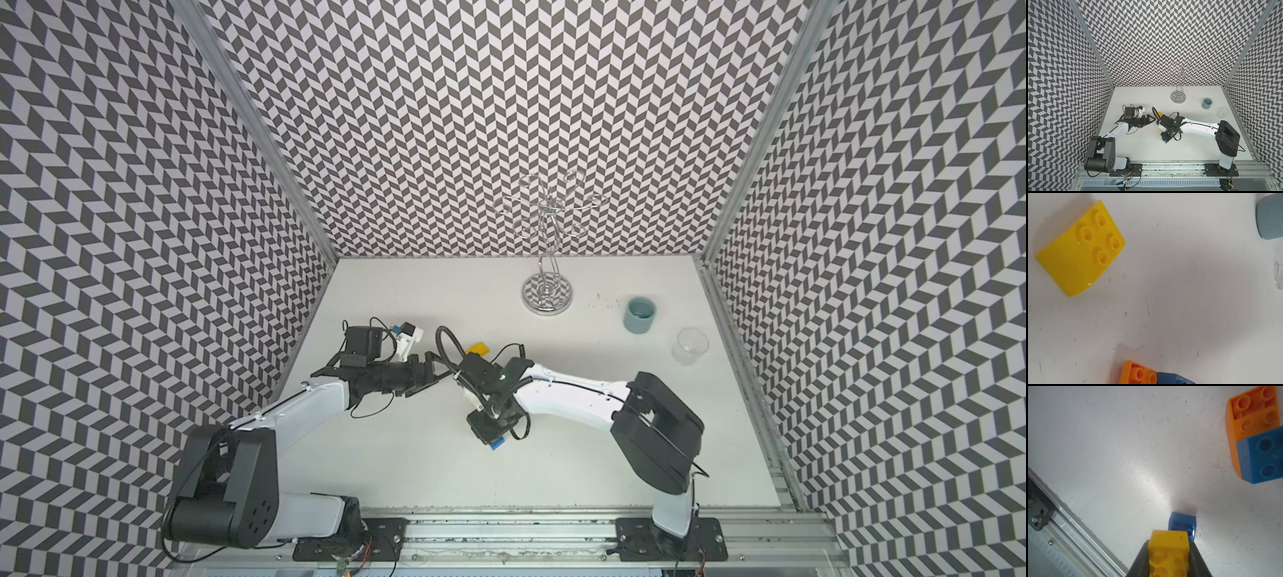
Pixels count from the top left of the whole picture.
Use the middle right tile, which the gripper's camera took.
(1) How far is pixel x=1230, y=287 away from pixel x=1098, y=285?
[A] 11.4 centimetres
[B] 24.7 centimetres
[C] 115.4 centimetres
[D] 53.4 centimetres
Solution: B
(2) Say the depth of pixel x=1264, y=335.
[A] 31.5 centimetres
[B] 49.3 centimetres
Solution: B
(3) Of pixel x=1249, y=214 and pixel x=1171, y=274, which lies nearer to the camera?
[A] pixel x=1249, y=214
[B] pixel x=1171, y=274
Solution: B
(4) Estimate depth: pixel x=1230, y=287.
[A] 38.2 centimetres
[B] 19.5 centimetres
Solution: A
(5) Could you work out the distance between pixel x=1171, y=274 and pixel x=1249, y=214?
[A] 58.3 centimetres
[B] 27.4 centimetres
Solution: B
(6) What's the depth to pixel x=1187, y=286?
[A] 29.0 centimetres
[B] 6.1 centimetres
[C] 13.3 centimetres
Solution: A
(7) Which lies at the greater depth: pixel x=1236, y=273 or pixel x=1098, y=285?
[A] pixel x=1236, y=273
[B] pixel x=1098, y=285
Solution: A
(8) Using depth, how far is pixel x=1236, y=273 from pixel x=1187, y=286?
[A] 14.7 centimetres
[B] 6.8 centimetres
Solution: A
